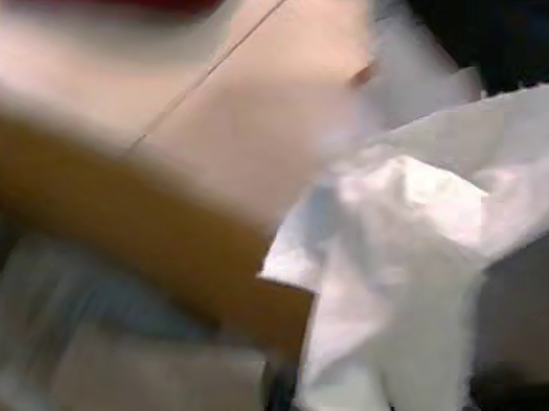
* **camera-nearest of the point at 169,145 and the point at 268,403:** point at 268,403
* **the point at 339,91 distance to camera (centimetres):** 88.3
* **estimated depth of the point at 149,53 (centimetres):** 88.1
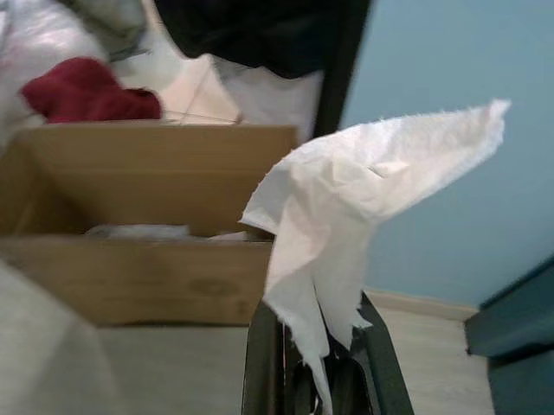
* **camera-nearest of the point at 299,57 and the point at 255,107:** point at 299,57
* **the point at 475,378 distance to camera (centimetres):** 75.2
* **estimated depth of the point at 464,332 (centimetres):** 79.2
